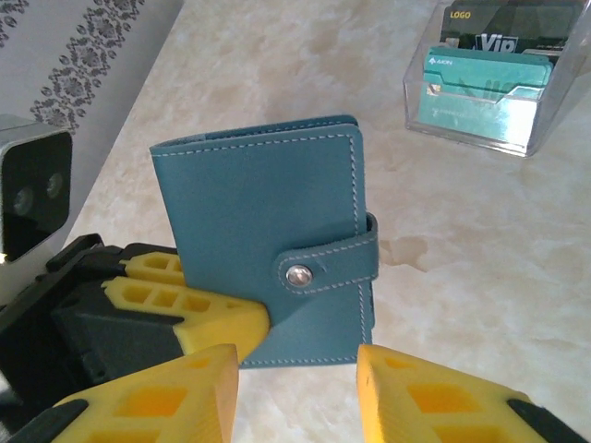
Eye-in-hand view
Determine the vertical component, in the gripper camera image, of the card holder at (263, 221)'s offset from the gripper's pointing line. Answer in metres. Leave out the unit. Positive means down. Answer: -0.015
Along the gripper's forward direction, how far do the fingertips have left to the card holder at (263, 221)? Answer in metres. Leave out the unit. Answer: 0.053
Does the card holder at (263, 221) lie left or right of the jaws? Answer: left
